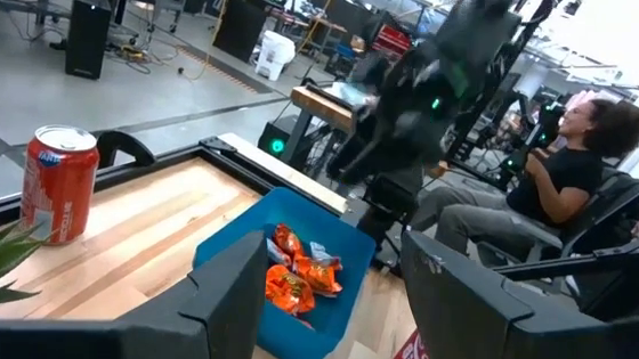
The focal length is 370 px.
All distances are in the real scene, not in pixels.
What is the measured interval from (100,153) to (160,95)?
3.031 metres

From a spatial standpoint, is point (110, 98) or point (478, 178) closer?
point (478, 178)

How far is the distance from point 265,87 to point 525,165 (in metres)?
3.978

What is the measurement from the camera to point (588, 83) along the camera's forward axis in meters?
4.361

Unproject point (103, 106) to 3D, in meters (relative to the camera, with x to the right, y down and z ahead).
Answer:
(-1.599, -0.540, 2.663)

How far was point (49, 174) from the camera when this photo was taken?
356mm

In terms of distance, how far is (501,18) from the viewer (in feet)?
1.184

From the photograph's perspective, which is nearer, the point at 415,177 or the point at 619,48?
the point at 415,177

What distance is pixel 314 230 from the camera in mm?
616

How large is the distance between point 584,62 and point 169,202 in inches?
204.75

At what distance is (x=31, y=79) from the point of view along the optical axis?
2558mm

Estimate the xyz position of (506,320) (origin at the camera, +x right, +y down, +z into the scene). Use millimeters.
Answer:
(31, 24, 62)

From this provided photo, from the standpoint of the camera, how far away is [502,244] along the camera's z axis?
1755 millimetres

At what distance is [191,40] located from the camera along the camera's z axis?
546.5 cm

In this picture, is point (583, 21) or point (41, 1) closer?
point (41, 1)

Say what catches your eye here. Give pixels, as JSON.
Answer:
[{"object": "blue tray", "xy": [242, 230]}, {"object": "person", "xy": [559, 172]}]

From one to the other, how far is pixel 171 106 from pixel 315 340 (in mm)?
3213

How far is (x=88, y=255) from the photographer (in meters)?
0.409
